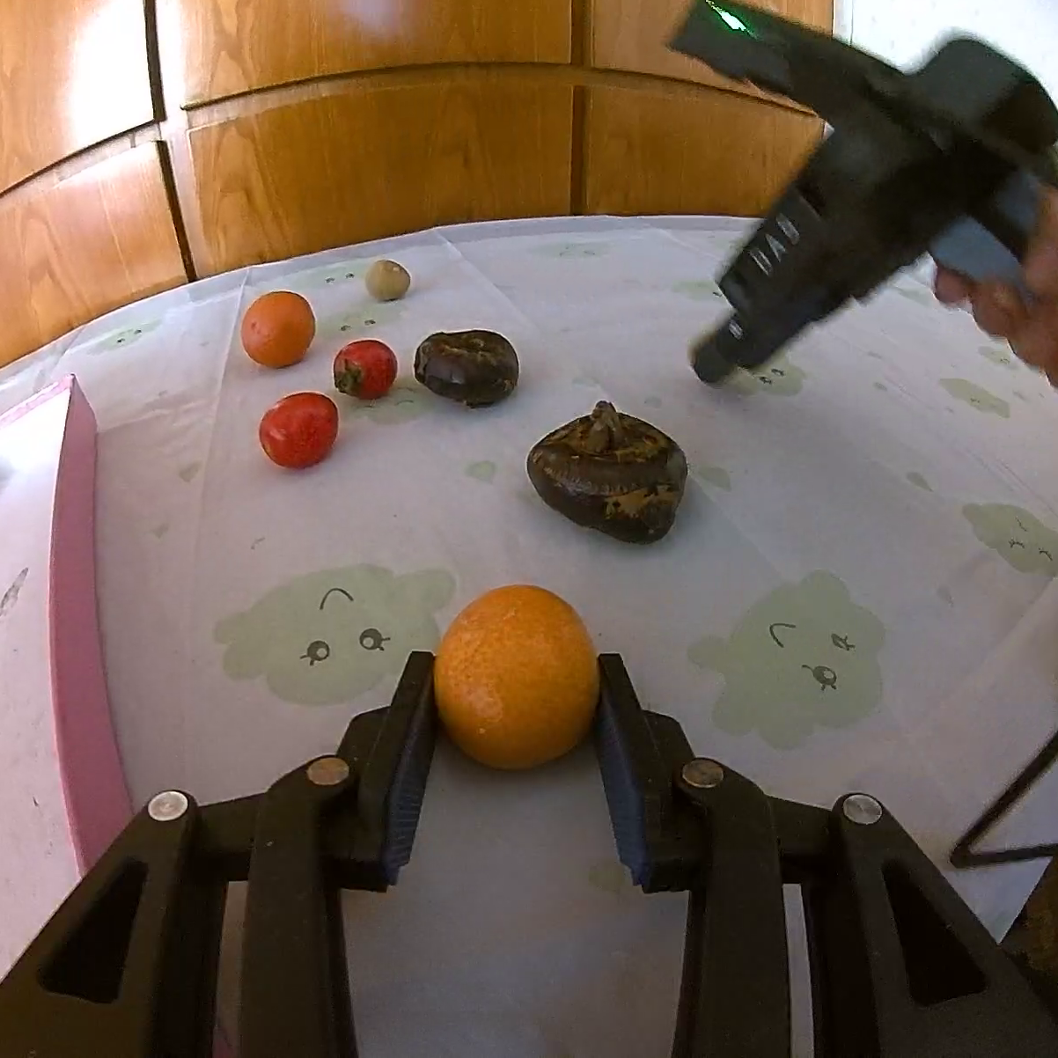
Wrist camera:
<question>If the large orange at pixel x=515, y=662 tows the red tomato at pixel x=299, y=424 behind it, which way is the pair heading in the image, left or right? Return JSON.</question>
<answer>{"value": "right"}</answer>
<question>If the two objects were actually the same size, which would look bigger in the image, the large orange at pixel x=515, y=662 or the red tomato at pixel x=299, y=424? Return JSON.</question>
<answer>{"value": "the large orange"}</answer>
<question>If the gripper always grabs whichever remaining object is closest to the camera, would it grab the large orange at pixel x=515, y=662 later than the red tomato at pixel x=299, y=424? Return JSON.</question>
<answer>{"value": "no"}</answer>
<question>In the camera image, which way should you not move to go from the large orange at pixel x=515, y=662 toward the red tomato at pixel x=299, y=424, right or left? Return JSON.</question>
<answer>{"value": "right"}</answer>
